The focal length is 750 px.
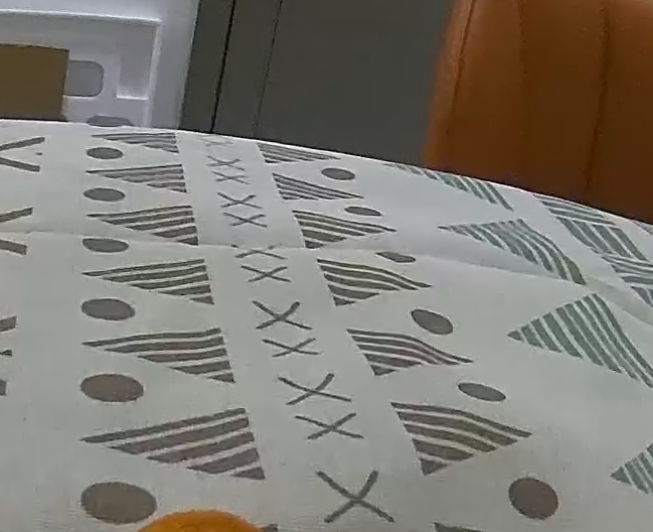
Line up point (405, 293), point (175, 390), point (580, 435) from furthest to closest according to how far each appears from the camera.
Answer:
point (405, 293)
point (580, 435)
point (175, 390)

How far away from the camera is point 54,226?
0.296 meters

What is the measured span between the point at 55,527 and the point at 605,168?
73.6cm

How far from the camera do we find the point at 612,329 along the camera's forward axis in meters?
0.334

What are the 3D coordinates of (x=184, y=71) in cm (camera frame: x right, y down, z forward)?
(-29.4, -42.9, 157.3)

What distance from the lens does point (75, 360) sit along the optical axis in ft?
0.729

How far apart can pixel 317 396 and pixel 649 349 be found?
18.4 cm

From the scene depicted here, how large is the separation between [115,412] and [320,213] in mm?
180

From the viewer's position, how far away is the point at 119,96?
5.079 ft

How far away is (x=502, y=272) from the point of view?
0.352 m

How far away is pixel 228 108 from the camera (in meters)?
1.633

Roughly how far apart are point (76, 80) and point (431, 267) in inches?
53.65

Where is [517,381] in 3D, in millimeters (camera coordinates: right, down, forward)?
(73, 41, 276)

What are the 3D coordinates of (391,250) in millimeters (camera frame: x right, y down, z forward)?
(30, -7, 341)

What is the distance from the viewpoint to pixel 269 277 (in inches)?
11.65

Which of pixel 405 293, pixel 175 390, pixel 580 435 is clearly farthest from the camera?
pixel 405 293

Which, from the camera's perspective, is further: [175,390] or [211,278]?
[211,278]

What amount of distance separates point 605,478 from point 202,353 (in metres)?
0.144

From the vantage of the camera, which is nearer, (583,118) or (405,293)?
(405,293)

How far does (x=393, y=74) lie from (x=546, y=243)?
4.385ft

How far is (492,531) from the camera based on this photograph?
204 millimetres

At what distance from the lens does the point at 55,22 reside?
4.723 ft
